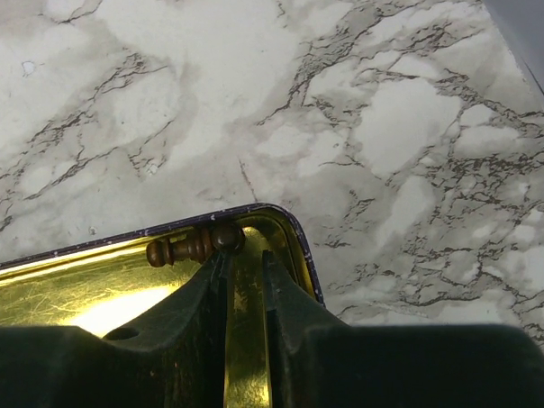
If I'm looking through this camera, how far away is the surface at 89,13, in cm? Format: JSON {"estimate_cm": 18.9}
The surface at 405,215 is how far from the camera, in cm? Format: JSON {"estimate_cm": 19.1}
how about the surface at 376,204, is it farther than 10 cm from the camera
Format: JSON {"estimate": true}
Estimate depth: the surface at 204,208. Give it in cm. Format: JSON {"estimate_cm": 18.3}
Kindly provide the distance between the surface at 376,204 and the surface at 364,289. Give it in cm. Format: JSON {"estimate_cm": 4.1}
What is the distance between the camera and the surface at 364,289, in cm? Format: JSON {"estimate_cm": 18.5}
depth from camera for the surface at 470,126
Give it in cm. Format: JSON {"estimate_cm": 19.9}
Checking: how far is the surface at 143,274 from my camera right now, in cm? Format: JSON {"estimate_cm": 17.5}
